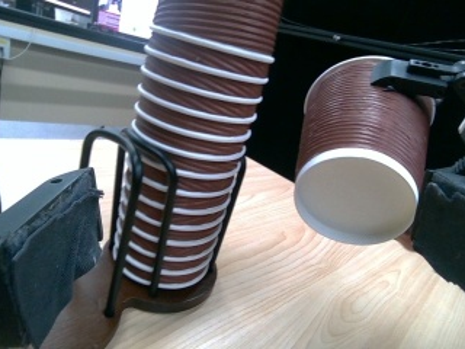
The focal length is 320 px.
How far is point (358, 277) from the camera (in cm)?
38.3
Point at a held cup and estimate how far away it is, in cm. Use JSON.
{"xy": [358, 166], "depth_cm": 15.2}
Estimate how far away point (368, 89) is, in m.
0.185
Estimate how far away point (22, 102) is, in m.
1.381
